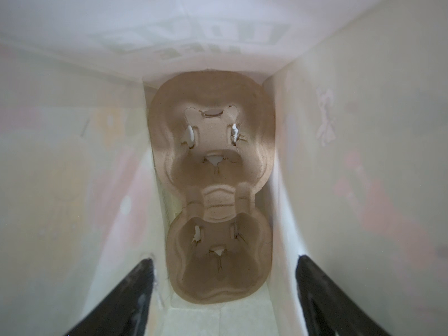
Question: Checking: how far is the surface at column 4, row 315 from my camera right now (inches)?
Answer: Around 3.0 inches.

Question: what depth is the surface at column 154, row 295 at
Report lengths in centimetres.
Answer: Maybe 18.0 centimetres.

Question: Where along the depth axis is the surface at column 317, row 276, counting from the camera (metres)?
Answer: Looks like 0.080 metres.

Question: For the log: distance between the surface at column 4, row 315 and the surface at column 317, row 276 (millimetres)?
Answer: Around 124 millimetres, point to point.

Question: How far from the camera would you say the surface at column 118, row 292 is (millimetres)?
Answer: Depth: 74 millimetres.

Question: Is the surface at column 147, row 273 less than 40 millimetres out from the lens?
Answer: No.

